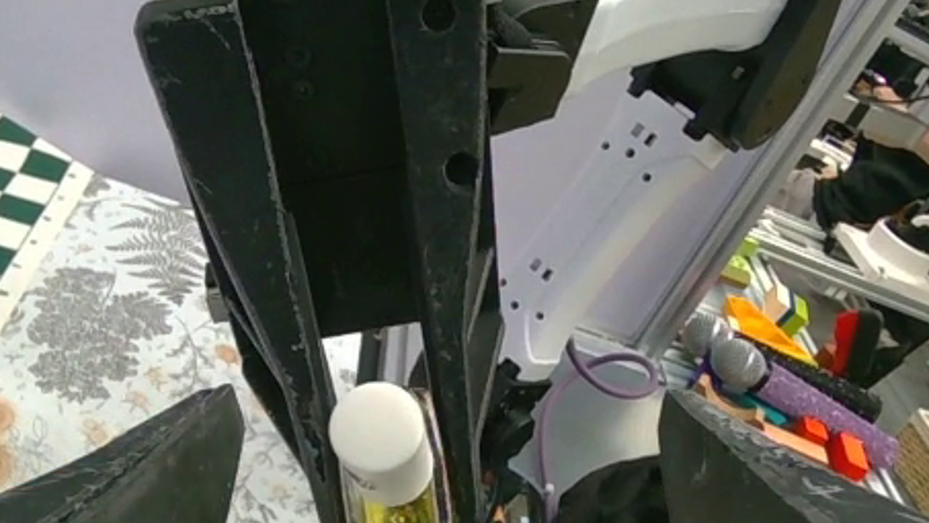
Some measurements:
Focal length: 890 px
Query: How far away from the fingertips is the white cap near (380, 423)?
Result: 0.011 metres
